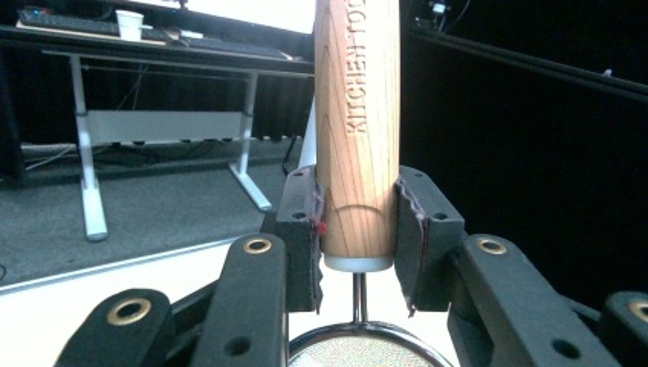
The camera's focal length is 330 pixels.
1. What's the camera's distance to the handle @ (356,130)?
0.093 meters
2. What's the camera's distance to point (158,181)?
1.673 meters
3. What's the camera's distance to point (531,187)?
1.047 meters
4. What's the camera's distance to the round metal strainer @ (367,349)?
0.092 meters
